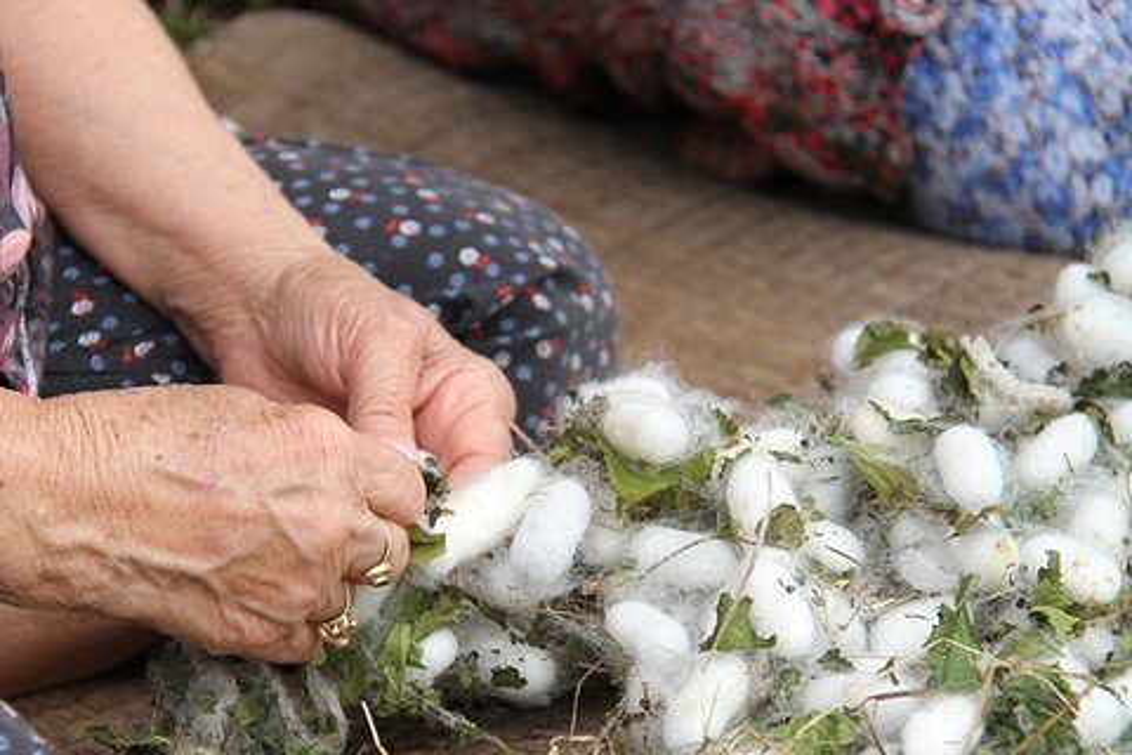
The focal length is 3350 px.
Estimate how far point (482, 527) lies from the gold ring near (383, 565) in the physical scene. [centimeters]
3.8

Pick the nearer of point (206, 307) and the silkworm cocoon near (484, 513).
silkworm cocoon near (484, 513)

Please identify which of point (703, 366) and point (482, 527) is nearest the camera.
point (482, 527)

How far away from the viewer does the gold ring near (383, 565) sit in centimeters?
91.3

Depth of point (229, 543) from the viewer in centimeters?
89.2

